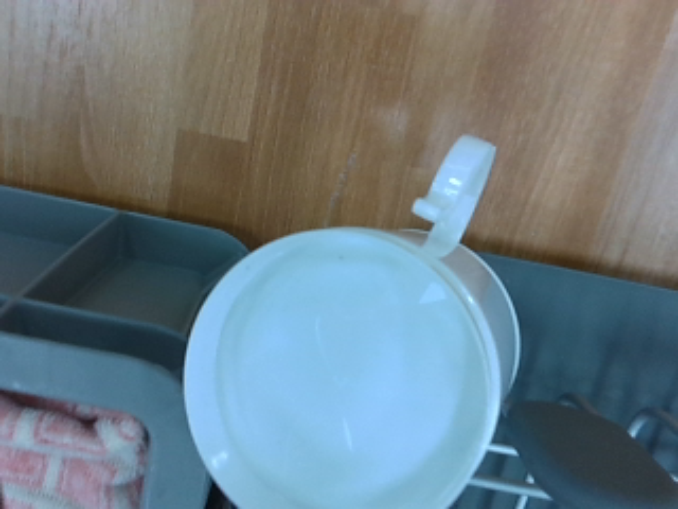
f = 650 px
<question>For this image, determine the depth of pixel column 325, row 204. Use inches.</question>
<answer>Approximately 10.4 in.</answer>
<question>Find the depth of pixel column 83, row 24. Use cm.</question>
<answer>Approximately 24.0 cm.</answer>
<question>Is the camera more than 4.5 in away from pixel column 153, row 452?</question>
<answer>Yep.</answer>
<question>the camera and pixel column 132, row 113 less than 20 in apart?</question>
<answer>Yep.</answer>
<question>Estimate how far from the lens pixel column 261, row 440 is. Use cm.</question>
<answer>Approximately 14.2 cm.</answer>
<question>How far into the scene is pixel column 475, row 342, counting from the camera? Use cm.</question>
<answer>Approximately 13.3 cm.</answer>
